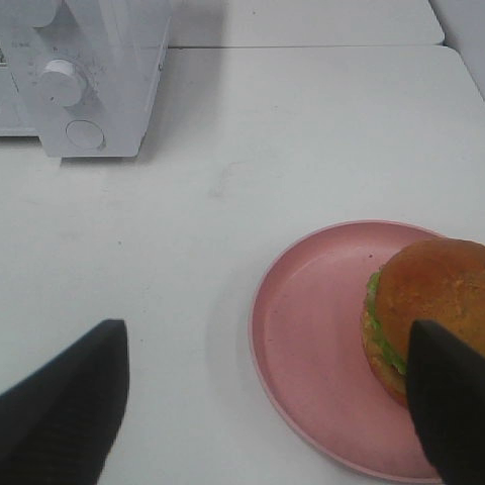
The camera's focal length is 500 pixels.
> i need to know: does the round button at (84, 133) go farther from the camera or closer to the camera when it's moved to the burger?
closer
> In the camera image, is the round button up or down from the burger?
up
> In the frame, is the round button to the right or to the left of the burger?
left
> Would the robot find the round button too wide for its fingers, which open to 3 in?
nope
